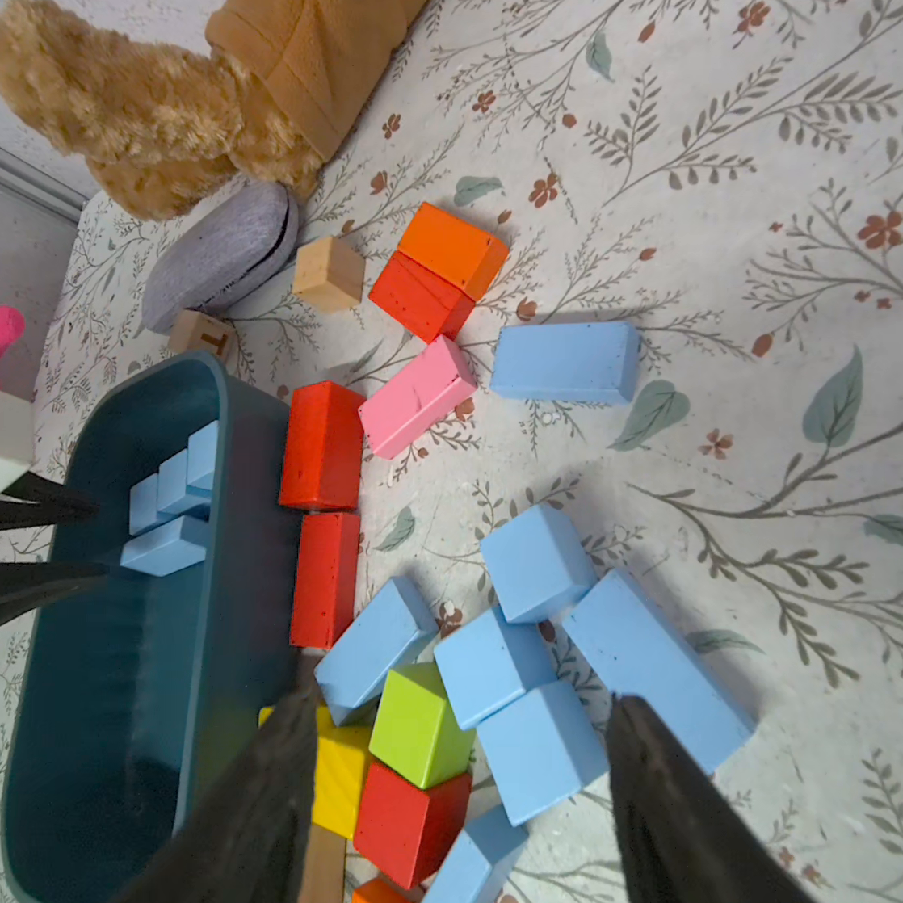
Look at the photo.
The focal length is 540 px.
Prompt: Does the blue cube at pixel (541, 741) measure less than 80 mm from side to side? Return a boolean.
Response: true

